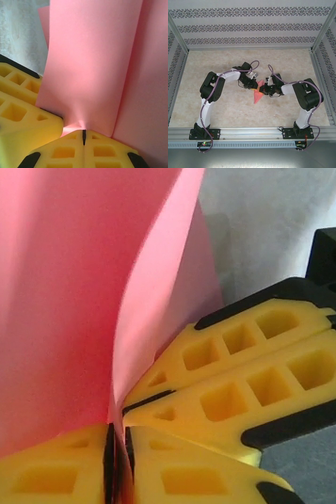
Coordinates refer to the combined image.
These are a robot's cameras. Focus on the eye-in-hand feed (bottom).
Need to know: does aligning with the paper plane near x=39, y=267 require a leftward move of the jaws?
yes
